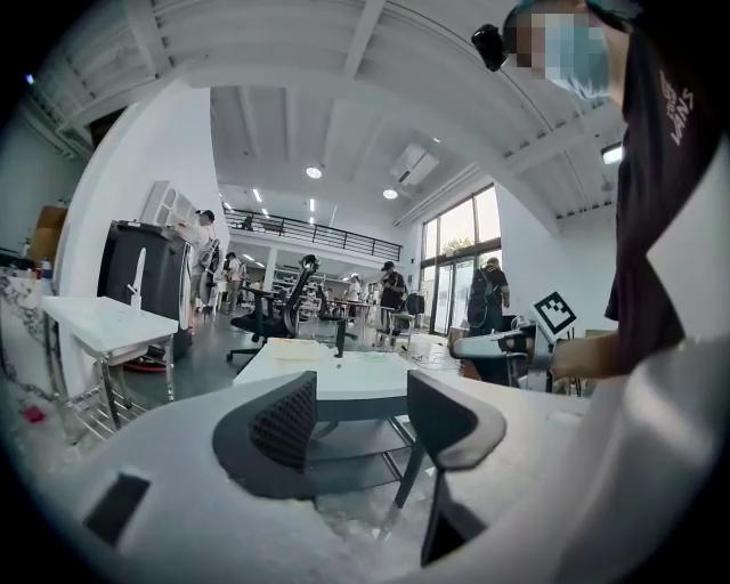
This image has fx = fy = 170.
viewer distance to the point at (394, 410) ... 19 inches
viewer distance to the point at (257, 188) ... 219 inches
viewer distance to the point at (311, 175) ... 200 inches
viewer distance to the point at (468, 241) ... 179 inches
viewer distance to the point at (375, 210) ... 285 inches
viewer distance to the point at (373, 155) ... 197 inches
